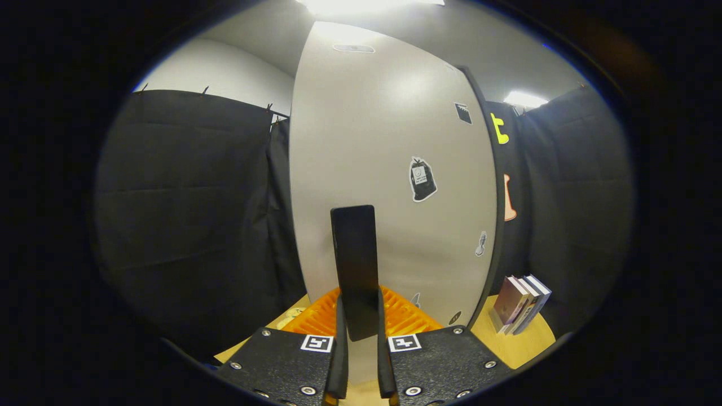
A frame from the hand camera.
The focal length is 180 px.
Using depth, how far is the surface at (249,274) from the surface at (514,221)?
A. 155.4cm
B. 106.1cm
A.

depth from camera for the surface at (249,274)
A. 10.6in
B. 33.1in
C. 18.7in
B.

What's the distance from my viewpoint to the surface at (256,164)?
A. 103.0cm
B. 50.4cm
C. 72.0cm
A.

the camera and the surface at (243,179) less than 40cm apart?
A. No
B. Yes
A.

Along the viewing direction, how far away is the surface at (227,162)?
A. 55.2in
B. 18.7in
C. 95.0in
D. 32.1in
D.

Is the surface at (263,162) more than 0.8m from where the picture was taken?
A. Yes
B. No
A.

